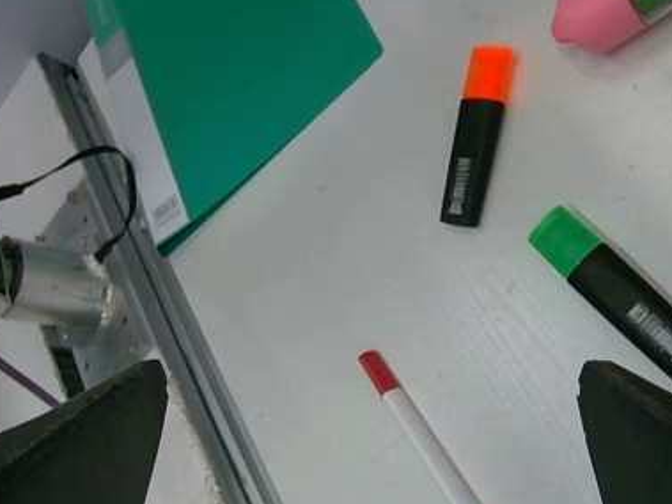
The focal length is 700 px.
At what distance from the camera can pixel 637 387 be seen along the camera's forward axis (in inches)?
4.62

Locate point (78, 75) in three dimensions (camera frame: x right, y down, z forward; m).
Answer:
(-0.264, -0.182, 0.738)

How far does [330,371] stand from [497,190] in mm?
155

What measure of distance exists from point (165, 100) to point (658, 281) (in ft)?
1.403

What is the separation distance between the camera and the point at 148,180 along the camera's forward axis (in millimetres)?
590

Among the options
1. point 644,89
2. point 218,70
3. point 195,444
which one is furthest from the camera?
point 218,70

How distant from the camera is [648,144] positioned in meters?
0.346

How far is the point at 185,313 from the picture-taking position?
21.51 inches

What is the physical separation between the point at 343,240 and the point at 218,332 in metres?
0.127

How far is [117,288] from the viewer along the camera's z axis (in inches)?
23.14

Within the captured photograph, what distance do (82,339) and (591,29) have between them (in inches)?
18.49

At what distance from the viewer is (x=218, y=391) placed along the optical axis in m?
0.508

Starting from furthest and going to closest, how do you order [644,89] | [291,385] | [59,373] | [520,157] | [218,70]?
[59,373], [218,70], [291,385], [520,157], [644,89]

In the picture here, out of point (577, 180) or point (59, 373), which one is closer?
point (577, 180)

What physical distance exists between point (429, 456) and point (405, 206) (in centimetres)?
15.1

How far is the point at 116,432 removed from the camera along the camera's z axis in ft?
0.403

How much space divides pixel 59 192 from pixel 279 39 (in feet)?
0.923

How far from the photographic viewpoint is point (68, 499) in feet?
0.342

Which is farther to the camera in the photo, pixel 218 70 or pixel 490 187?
pixel 218 70

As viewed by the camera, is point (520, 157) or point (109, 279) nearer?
point (520, 157)

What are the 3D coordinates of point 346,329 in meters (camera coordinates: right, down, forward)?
(0.007, 0.049, 0.445)

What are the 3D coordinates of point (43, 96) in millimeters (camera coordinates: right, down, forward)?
(-298, -158, 731)

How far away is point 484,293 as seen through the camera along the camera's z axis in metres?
0.388
